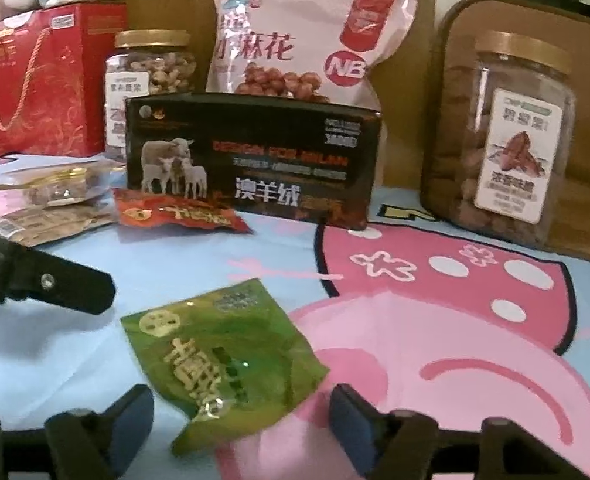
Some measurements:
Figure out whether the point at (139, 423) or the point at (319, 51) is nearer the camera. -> The point at (139, 423)
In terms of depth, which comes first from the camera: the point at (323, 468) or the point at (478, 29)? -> The point at (323, 468)
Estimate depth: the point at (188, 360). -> Approx. 0.147 meters
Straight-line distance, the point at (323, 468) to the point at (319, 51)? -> Approx. 0.394 meters
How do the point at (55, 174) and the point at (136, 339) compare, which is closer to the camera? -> The point at (136, 339)
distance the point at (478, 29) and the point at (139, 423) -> Approx. 0.479 meters
